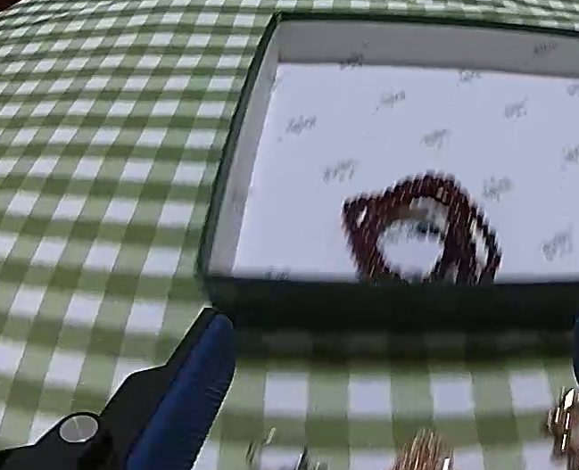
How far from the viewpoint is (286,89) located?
319 millimetres

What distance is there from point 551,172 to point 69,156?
0.259m

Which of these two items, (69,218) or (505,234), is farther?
(69,218)

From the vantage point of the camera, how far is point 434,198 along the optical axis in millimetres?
228

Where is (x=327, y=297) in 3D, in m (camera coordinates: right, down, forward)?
(0.013, 0.021, 0.188)

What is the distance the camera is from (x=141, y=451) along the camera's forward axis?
81 millimetres

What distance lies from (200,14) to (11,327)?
0.280 metres

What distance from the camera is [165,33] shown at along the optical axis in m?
0.381

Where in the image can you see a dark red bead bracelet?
[424,231]

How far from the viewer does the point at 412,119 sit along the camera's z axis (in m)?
0.293

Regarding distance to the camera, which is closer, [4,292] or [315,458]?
[315,458]

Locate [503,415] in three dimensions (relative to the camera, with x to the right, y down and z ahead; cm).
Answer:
(7.1, 6.4, 17.4)

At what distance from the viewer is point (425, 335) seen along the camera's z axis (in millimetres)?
200

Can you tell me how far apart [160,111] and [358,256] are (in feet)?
0.524

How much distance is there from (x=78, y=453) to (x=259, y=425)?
0.359 feet

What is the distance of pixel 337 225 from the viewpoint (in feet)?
0.789

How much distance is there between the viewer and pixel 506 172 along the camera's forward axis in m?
0.259

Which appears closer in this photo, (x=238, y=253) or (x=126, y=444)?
(x=126, y=444)
